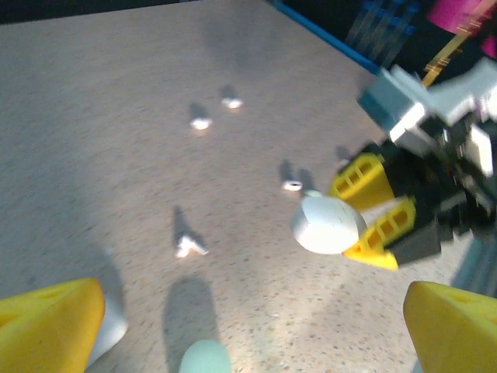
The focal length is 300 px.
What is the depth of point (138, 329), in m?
0.26
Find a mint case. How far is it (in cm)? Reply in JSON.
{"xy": [206, 360], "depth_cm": 23.3}
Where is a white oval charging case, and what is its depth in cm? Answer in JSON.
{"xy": [328, 224], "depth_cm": 21.0}
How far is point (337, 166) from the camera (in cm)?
45.1
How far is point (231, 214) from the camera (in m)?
0.35
